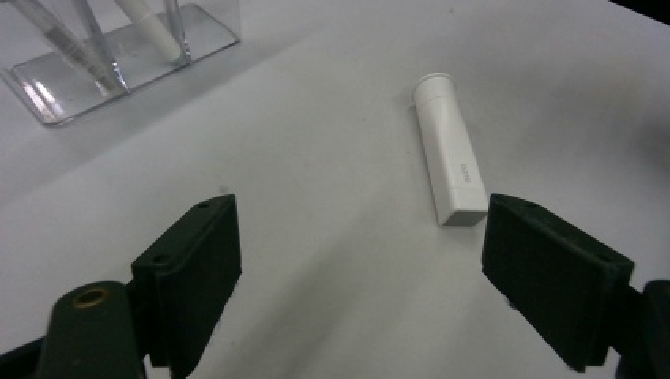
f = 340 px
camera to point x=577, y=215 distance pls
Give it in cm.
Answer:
Looks like 19.1 cm.
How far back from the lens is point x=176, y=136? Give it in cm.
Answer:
I'd say 18.4 cm.
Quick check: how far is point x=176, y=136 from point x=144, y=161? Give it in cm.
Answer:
It comes to 2.1 cm.
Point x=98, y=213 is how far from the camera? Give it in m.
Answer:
0.155 m from the camera.
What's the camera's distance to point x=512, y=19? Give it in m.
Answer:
About 0.299 m.
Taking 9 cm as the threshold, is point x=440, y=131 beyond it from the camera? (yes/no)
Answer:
yes
